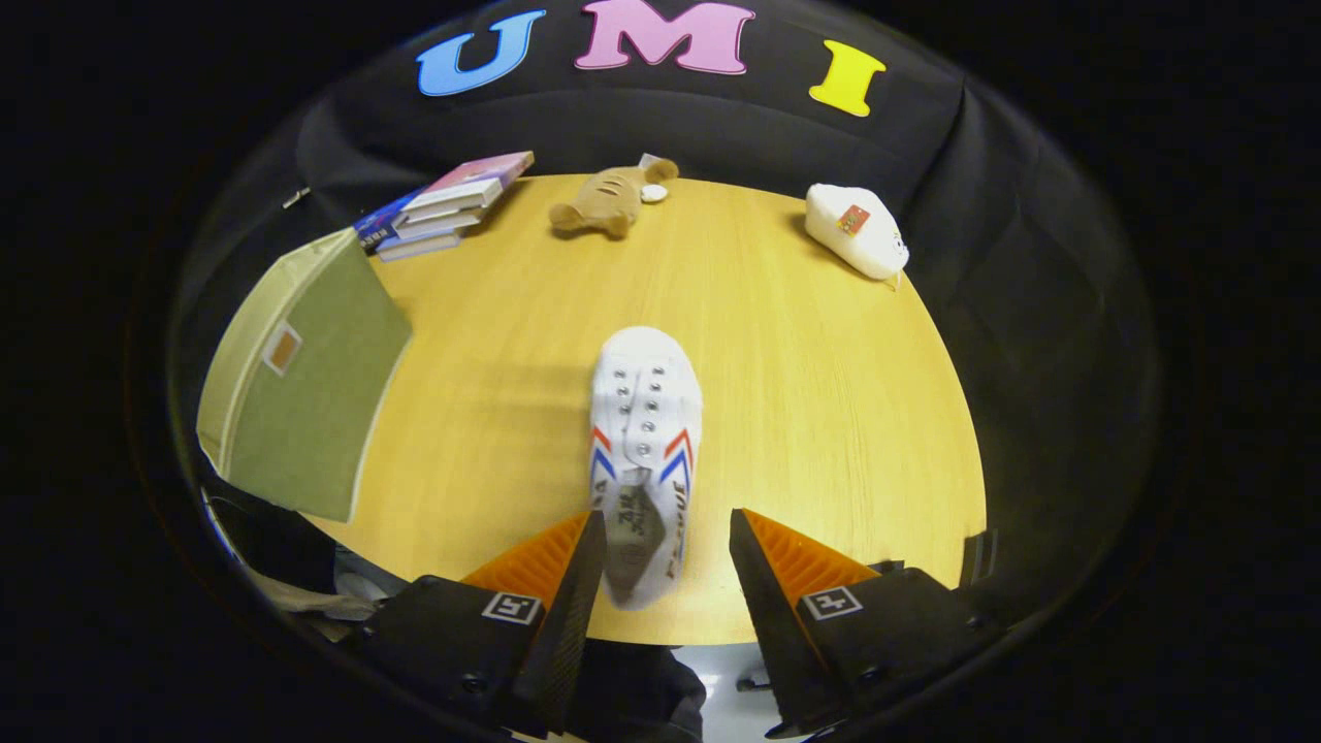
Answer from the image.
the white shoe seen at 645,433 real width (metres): 0.069
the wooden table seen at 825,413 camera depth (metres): 0.293
